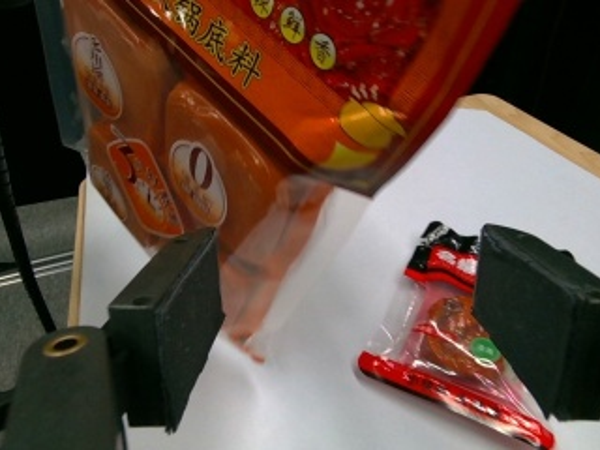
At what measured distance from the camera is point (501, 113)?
561 mm

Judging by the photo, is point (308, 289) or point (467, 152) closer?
point (308, 289)

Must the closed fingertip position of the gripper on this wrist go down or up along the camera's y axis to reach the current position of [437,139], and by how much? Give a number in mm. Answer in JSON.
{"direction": "up", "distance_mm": 110}

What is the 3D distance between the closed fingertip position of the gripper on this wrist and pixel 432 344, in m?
0.175

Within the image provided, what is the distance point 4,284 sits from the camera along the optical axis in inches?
47.69

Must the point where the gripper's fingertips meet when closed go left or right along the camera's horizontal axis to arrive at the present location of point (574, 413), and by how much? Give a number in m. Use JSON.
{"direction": "right", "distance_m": 0.038}

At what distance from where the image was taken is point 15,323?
1.109 metres

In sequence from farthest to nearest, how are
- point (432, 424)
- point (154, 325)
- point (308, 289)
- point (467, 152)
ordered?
point (467, 152)
point (308, 289)
point (432, 424)
point (154, 325)

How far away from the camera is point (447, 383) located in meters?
0.241

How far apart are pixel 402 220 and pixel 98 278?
10.50 inches

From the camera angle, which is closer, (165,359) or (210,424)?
(165,359)

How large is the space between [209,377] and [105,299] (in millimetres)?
114

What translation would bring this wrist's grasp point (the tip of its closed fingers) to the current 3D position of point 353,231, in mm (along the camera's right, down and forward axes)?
(35, -1, 252)

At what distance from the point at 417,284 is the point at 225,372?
5.99 inches

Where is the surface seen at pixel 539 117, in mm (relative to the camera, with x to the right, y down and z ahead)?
(839, -379, 1393)

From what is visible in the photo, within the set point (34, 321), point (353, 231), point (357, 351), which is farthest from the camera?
point (34, 321)

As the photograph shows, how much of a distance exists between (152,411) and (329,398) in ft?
0.656

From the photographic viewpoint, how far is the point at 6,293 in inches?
46.64

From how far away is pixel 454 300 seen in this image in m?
0.278

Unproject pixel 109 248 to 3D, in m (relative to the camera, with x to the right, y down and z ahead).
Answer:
(-0.167, 0.020, 0.363)

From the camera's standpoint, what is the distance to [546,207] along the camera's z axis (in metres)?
0.383

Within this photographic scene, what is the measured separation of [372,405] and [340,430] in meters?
0.025

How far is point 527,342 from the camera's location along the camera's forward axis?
3.22 inches

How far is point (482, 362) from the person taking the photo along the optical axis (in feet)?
0.795

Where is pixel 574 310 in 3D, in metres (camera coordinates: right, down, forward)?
(0.047, 0.015, 0.068)

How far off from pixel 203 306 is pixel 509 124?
529 millimetres

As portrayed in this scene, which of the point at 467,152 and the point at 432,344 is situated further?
the point at 467,152
